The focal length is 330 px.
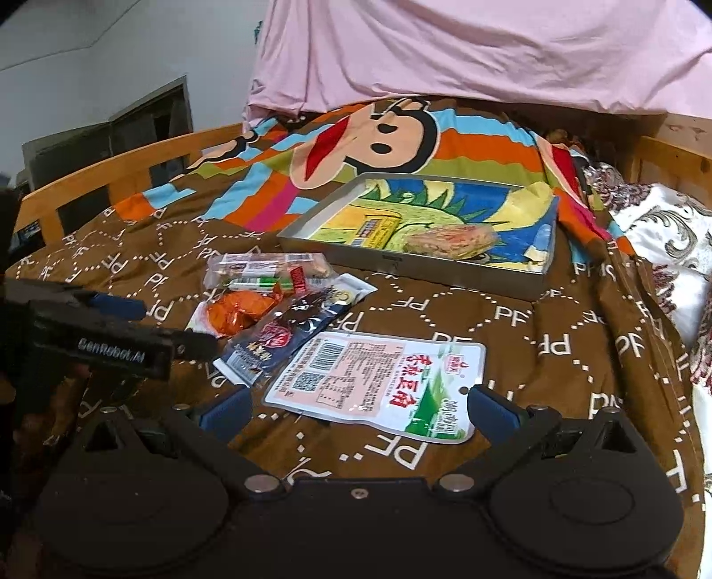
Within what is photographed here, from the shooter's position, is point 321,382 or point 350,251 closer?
point 321,382

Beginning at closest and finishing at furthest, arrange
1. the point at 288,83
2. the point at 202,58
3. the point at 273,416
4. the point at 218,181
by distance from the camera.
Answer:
the point at 273,416, the point at 218,181, the point at 288,83, the point at 202,58

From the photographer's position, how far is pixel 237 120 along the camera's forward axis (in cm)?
124.6

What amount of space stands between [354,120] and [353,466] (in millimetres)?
717

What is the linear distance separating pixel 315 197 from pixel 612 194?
549 mm

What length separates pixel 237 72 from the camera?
1.12 meters

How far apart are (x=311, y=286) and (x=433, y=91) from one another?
0.64 meters

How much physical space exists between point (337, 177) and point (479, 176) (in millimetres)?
270

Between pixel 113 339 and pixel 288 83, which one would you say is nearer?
pixel 113 339

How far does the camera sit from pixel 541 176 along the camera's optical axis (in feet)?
1.65

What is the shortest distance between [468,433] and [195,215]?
515mm

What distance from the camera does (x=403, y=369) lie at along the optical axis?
0.24m

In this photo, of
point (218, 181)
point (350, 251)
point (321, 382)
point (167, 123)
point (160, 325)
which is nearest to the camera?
point (321, 382)

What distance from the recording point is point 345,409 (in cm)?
21.7

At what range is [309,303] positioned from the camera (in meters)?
0.31

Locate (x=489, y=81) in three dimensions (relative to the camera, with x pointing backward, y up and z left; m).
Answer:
(-0.592, 0.515, -0.295)

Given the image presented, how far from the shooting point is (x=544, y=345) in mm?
221

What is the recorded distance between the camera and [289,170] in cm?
62.7

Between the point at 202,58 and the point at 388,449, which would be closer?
the point at 388,449

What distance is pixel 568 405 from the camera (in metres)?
0.17

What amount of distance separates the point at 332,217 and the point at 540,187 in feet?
1.12

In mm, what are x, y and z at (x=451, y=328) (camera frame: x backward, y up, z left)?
(-282, -19, -79)

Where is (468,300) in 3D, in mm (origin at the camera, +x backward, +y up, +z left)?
(-319, 6, -107)
